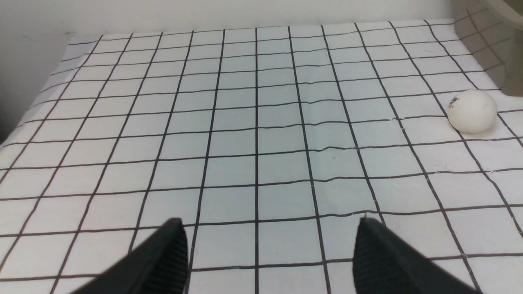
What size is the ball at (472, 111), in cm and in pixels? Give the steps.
Real size ≈ 3.9 cm
Edge pixels: (467, 90), (477, 132)
Size in the image = sqrt((477 - 467)^2 + (132 - 90)^2) = 43 px
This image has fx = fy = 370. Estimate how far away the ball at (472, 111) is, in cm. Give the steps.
Depth = focal length * real size / size in the image = 370 * 3.9 / 43 = 33.6 cm
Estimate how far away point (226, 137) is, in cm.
35.2
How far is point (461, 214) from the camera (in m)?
0.274
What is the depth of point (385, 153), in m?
0.325
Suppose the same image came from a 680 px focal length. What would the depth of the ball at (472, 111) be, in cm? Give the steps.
Depth = focal length * real size / size in the image = 680 * 3.9 / 43 = 61.7 cm
